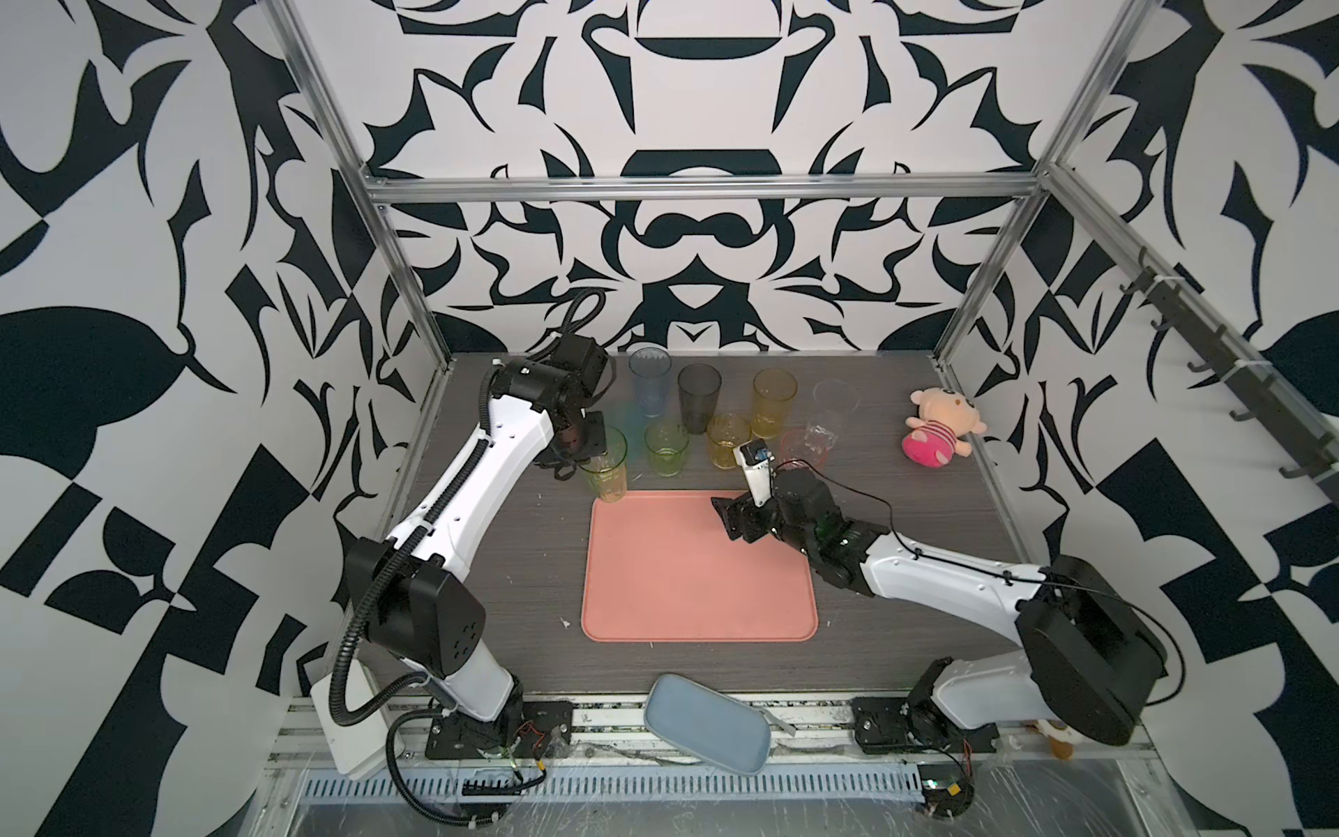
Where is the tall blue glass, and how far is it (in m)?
(650, 366), 1.066 m
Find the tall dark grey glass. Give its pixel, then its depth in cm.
(699, 385), 102.0 cm
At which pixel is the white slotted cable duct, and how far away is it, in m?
(595, 782), 0.716 m
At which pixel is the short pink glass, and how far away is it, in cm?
(799, 448), 103.2 cm
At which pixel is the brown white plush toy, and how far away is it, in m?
(1063, 750), 0.725 m
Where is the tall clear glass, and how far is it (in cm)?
(833, 400), 98.2 cm
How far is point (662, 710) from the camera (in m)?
0.748
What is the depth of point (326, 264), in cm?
88.5
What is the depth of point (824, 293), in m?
1.176
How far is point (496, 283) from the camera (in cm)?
113.6
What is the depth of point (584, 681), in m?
0.804
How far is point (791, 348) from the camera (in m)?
1.297
